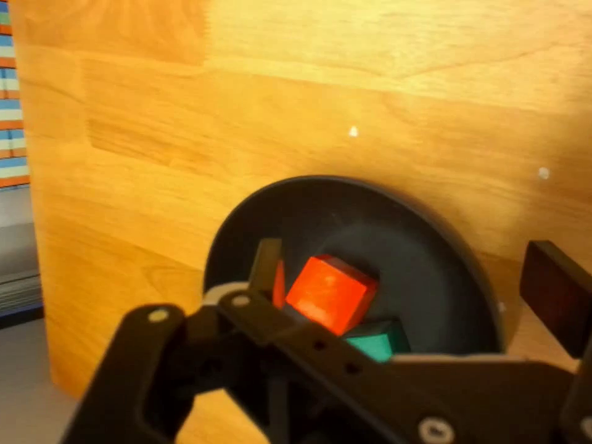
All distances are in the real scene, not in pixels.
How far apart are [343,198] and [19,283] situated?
0.682 m

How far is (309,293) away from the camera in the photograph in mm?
279

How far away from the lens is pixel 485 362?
93 millimetres

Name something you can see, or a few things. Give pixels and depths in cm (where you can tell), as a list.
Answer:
- green block (375,347)
- orange block (327,295): 27.3 cm

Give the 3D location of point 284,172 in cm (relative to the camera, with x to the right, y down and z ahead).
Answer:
(-0.8, -3.5, 31.6)

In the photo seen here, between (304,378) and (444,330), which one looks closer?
(304,378)

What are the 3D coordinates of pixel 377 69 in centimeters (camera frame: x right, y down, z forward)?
(4.7, -8.8, 26.0)

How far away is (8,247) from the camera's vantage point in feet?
2.469

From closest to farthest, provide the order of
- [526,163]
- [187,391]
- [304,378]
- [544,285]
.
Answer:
[304,378], [187,391], [544,285], [526,163]

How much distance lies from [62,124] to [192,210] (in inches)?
6.91

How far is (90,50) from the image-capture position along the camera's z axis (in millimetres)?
398

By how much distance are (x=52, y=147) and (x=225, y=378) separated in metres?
0.434

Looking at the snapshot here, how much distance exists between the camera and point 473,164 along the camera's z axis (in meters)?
0.235

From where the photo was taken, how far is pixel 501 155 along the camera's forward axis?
225 millimetres

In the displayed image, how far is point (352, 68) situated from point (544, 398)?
225 millimetres

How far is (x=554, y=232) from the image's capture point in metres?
0.218

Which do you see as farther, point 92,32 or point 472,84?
point 92,32

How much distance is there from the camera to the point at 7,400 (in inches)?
23.17
